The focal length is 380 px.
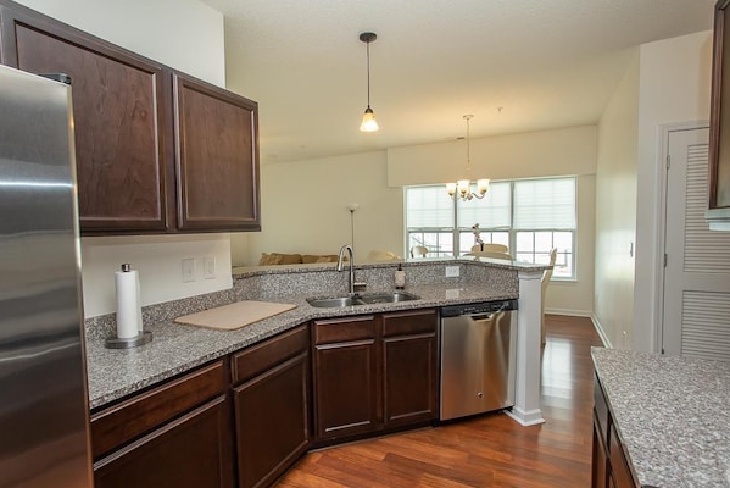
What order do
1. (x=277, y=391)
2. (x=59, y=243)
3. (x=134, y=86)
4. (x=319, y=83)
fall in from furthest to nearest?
(x=319, y=83)
(x=277, y=391)
(x=134, y=86)
(x=59, y=243)

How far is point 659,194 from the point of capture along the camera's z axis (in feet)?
9.60

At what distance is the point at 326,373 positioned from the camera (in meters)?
2.27

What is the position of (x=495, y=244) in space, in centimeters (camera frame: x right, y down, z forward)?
(192, 1, 566)

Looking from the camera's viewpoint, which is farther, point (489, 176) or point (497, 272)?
point (489, 176)

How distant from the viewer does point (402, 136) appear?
19.1ft

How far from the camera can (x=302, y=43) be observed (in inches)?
109

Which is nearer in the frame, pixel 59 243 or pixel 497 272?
pixel 59 243

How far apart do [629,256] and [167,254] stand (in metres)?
3.51

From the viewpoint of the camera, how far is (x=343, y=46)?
2828mm

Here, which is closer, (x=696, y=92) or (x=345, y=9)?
(x=345, y=9)

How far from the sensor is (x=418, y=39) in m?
2.75

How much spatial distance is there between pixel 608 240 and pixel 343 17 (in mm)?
3707

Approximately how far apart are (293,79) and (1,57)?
255cm

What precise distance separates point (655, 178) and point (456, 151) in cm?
353

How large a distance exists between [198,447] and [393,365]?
126 centimetres

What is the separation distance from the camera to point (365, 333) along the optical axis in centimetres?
235

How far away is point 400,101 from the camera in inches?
164

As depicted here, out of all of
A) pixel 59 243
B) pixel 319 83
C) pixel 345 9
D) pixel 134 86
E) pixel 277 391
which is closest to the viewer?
pixel 59 243

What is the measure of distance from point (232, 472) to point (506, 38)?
3.16m

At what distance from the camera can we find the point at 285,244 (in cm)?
792

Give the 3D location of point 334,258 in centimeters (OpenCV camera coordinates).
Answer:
(-57, 26, 702)

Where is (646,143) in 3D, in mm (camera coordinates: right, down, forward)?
(2138, -763, 2957)
